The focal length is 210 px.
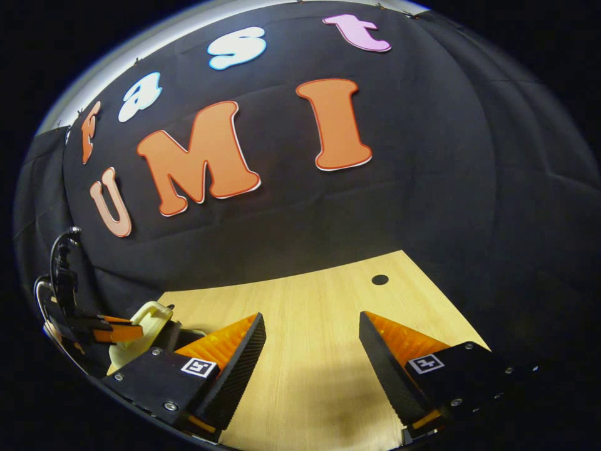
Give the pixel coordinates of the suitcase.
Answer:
[146, 329]

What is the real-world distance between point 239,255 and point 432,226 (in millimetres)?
685

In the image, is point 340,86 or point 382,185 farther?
point 382,185

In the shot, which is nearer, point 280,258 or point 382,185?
point 382,185

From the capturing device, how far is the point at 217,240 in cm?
60.2

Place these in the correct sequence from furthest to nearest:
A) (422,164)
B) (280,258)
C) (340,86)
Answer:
1. (280,258)
2. (422,164)
3. (340,86)

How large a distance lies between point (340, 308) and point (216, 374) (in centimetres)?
49.1

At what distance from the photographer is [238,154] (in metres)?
0.474

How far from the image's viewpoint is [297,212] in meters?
0.569

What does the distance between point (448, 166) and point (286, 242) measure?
60.7 centimetres

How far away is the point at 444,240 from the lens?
0.628m

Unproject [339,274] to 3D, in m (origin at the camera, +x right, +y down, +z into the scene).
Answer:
(0.131, 0.184, 0.644)

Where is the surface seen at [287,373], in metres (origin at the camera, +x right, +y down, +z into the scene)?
(-0.031, 0.367, 0.327)

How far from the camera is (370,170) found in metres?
0.513

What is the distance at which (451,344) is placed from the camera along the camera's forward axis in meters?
0.265

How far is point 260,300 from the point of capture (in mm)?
602

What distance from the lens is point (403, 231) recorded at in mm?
618

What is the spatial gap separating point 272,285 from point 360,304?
0.319 metres
